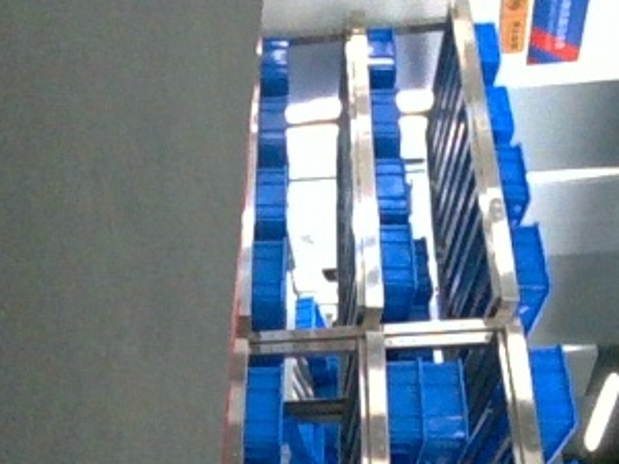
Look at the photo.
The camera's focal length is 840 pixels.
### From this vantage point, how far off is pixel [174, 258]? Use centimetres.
65.6cm

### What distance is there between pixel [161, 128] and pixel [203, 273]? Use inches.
6.5in

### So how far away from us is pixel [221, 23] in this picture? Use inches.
35.4in

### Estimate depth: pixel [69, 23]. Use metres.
0.454m

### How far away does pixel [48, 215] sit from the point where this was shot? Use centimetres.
40.4cm

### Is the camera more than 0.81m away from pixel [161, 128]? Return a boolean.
false

